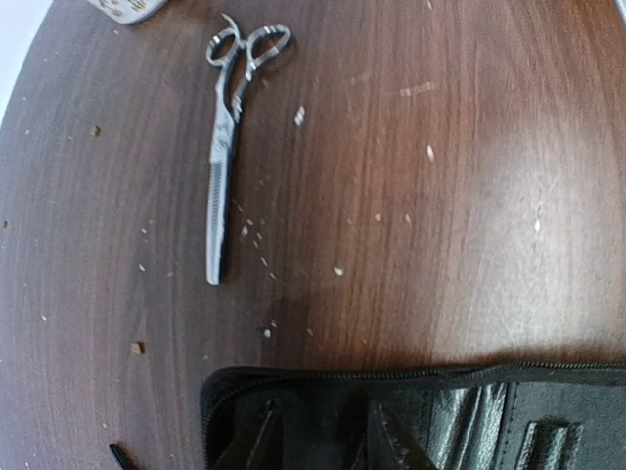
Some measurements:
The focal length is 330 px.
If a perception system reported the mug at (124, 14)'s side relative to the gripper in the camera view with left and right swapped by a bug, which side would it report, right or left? Right.
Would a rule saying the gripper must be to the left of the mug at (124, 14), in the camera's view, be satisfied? No.
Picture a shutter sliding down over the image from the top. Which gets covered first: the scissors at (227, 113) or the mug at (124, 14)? The mug.
